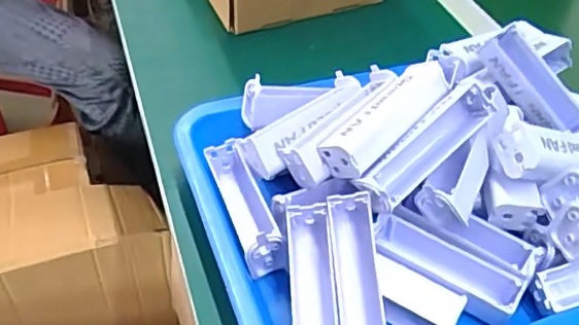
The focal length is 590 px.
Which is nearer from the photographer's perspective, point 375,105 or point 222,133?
point 375,105

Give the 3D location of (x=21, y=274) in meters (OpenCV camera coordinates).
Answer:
(-0.353, 0.147, 0.780)

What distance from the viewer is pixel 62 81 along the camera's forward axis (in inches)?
40.40

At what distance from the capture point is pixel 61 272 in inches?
31.57

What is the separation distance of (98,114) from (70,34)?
0.485ft

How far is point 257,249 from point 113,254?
0.502 meters

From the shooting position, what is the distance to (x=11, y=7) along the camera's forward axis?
3.349 feet

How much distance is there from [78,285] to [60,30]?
1.456 ft

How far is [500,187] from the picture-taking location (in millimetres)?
403

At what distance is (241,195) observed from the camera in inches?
18.32

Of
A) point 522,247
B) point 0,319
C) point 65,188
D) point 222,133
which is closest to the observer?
point 522,247

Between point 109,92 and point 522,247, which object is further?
point 109,92

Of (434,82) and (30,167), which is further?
(30,167)

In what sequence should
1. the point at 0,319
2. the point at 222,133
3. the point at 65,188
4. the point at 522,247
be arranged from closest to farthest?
1. the point at 522,247
2. the point at 222,133
3. the point at 0,319
4. the point at 65,188

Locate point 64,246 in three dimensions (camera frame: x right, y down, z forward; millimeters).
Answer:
(-297, 111, 782)

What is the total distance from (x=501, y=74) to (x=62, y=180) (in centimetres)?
75.6

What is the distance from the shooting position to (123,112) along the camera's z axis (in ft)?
3.431

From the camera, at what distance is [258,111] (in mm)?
462

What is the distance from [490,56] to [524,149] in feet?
0.340

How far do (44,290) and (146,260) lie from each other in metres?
0.141

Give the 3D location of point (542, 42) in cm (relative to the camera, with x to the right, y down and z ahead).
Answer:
(21.6, -10.2, 50.5)

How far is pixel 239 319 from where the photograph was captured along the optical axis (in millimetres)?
339

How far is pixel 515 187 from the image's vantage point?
0.405 metres
